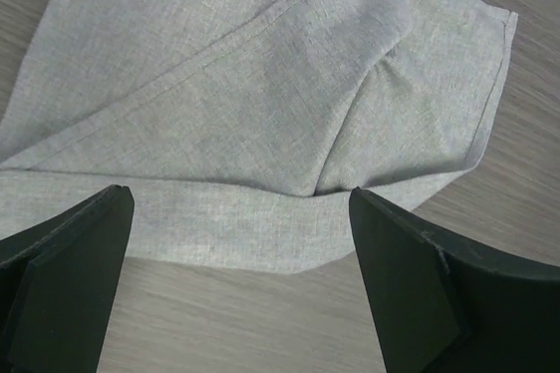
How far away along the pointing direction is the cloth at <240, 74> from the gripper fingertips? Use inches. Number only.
5.4
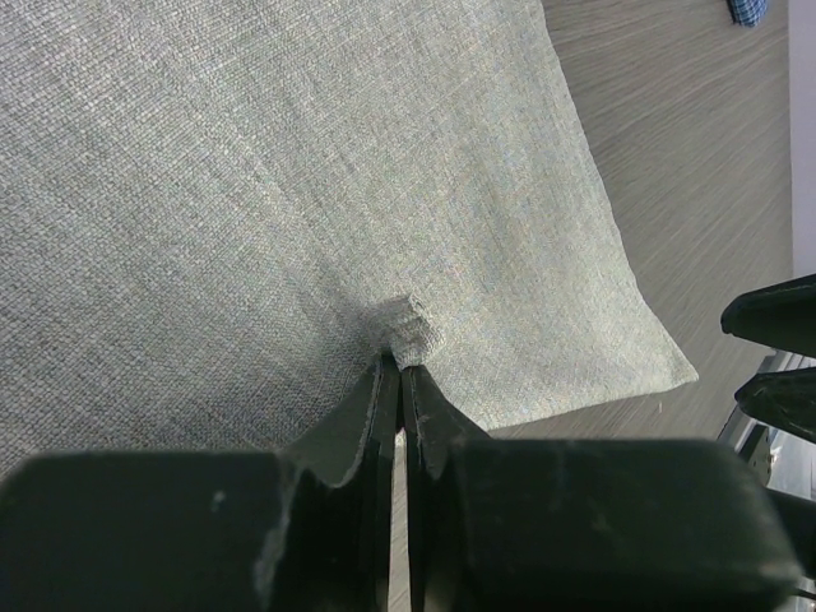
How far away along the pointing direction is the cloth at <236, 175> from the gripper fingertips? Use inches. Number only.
1.3
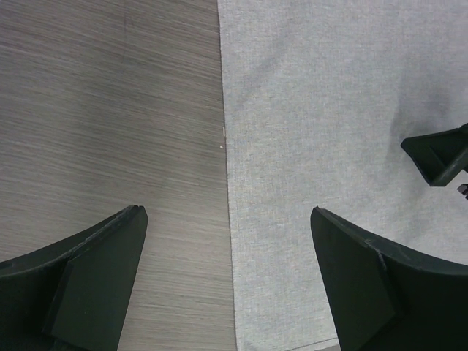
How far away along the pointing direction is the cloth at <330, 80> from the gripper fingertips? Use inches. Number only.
9.1
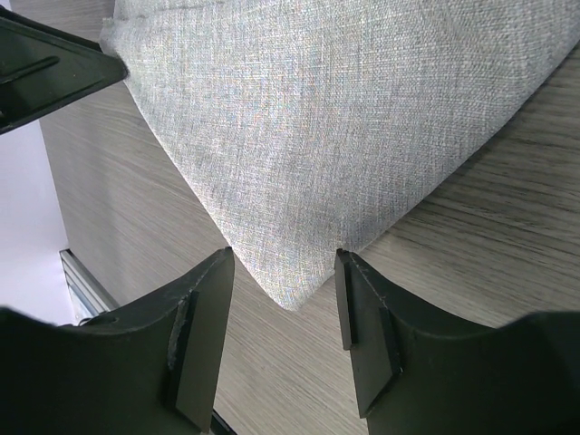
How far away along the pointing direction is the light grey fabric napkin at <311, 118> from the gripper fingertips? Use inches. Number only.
2.1
